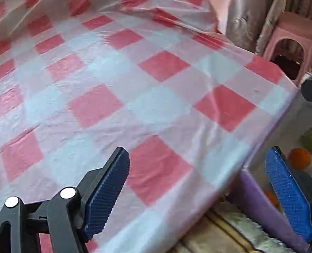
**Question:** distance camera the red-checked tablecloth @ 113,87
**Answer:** Somewhere near 273 mm.

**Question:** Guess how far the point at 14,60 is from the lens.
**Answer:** Depth: 344 mm.

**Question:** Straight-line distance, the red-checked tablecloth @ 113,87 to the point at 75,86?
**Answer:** 58 mm or so.

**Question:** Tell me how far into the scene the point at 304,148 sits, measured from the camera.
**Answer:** Estimated at 309 mm.

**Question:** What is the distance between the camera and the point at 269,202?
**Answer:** About 158 mm.

